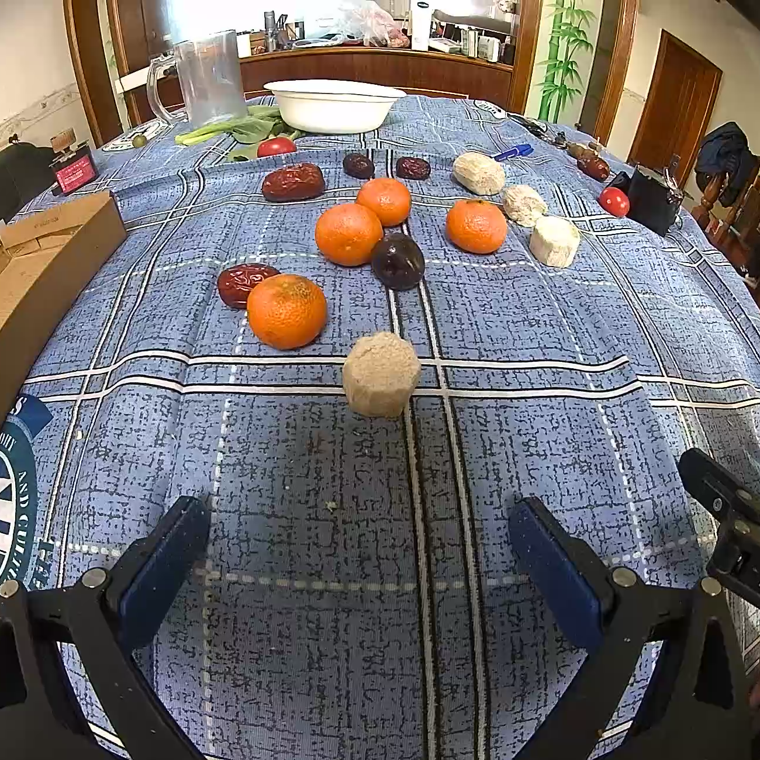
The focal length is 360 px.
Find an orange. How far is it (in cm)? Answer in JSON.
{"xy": [285, 304], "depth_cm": 13.1}
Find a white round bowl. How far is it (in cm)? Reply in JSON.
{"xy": [324, 106], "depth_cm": 26.2}
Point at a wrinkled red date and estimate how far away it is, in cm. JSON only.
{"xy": [236, 283], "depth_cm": 15.1}
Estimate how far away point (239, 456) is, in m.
0.123
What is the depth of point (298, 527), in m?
0.109
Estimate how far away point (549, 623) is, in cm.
8.7
